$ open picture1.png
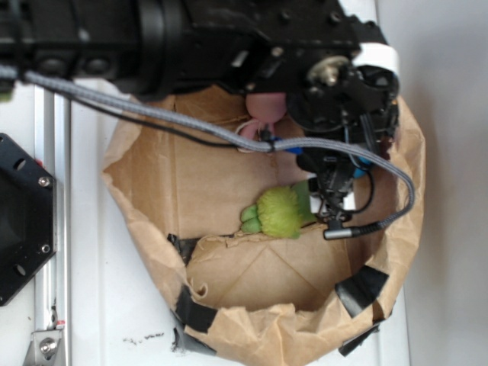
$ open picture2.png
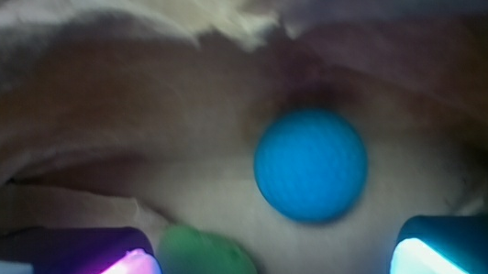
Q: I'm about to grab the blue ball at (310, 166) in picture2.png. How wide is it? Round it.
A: I'd put it at 4 centimeters.
